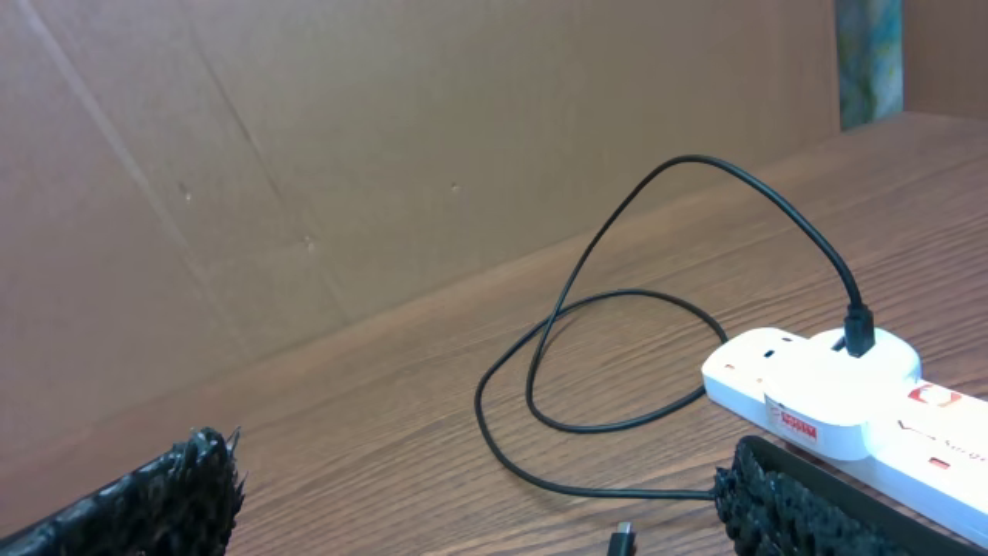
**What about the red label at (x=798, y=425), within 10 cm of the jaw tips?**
No.

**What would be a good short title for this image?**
Looped Black Cable and Power Strip

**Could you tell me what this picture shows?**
A black cable loops across a brown wood-grain surface and is plugged into a white adapter on a white power strip, with dark gripper fingers at the bottom edge.

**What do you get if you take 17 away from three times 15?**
28

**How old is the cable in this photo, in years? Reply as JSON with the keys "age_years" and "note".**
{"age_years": null, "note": "The photo can't show how old the cable is."}

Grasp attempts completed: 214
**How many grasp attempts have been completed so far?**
214 grasp attempts

